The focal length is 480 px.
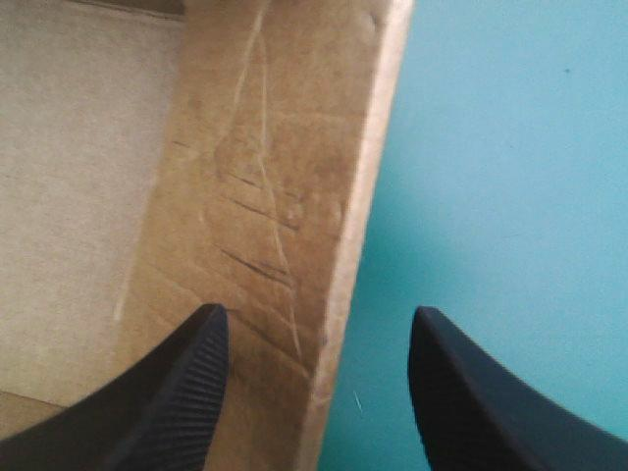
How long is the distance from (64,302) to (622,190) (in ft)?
0.778

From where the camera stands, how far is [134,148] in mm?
208

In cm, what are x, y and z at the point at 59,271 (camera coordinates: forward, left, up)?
(21.5, 11.2, -2.6)

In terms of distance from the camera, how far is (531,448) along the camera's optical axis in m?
0.065

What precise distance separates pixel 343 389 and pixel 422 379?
10.8 centimetres

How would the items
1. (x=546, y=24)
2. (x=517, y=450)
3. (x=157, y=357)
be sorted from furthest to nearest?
1. (x=546, y=24)
2. (x=157, y=357)
3. (x=517, y=450)

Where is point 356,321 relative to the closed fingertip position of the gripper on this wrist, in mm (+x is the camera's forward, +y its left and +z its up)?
(84, -17, -14)

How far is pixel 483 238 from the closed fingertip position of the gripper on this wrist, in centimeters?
10.4

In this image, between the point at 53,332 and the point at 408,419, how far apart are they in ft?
0.526

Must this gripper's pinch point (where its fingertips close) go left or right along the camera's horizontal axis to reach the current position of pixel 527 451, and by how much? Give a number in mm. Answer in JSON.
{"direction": "right", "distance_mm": 27}

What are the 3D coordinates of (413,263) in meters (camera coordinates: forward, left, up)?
(0.202, -0.042, -0.021)

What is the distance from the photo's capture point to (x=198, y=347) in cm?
9.5

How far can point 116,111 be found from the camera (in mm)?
207

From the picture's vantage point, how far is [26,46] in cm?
20.8

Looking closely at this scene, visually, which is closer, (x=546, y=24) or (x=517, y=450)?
(x=517, y=450)

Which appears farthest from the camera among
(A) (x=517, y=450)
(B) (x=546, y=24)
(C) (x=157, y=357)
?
(B) (x=546, y=24)

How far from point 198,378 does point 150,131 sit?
137 millimetres

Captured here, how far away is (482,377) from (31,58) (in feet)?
0.707

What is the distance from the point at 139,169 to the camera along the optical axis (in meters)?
0.208

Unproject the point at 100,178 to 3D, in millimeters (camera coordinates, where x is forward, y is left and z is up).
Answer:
(210, 92, 15)

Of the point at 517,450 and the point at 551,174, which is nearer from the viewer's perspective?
the point at 517,450

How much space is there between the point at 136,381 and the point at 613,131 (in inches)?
7.50

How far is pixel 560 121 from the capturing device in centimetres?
19.1

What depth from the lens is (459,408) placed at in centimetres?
8.7

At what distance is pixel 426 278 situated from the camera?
20.2 cm

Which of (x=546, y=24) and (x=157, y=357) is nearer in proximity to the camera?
(x=157, y=357)

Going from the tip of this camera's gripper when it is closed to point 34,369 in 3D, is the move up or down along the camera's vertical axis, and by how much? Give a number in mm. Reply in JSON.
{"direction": "down", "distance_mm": 38}
